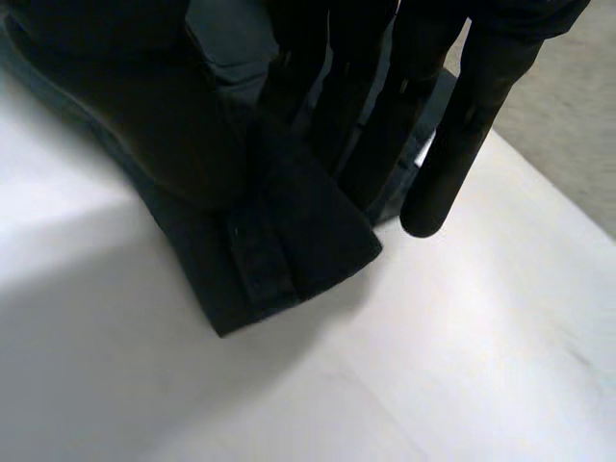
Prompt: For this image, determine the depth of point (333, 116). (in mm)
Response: 131

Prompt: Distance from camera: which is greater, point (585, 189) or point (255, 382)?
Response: point (585, 189)

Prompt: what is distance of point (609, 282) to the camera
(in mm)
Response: 381

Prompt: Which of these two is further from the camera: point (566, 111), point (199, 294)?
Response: point (566, 111)

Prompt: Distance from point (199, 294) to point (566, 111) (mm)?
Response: 587

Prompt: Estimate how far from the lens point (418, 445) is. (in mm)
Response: 137

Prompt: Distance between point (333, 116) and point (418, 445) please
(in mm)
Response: 122

